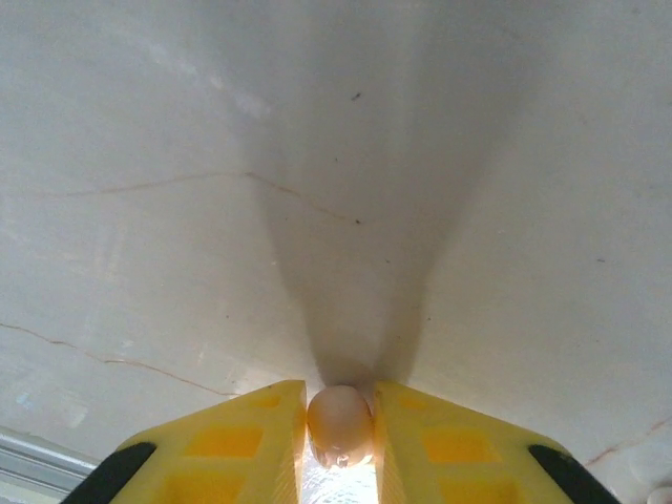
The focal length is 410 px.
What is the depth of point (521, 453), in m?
0.061
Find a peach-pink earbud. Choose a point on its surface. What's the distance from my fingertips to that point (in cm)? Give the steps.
Where the fingertips would meet: pixel (339, 400), depth: about 9.4 cm
Peach-pink earbud: pixel (339, 422), depth: about 8.9 cm
Forward = object depth - fingertip depth = 8.9 - 9.4 = -0.5 cm
Right of the fingertips: about 0.0 cm
Down from the fingertips: about 0.3 cm
Total distance = sqrt(forward^2 + right^2 + down^2) = sqrt((-0.5)^2 + 0.0^2 + 0.3^2) = 0.6 cm
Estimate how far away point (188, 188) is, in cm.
6.6
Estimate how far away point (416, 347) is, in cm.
8.2
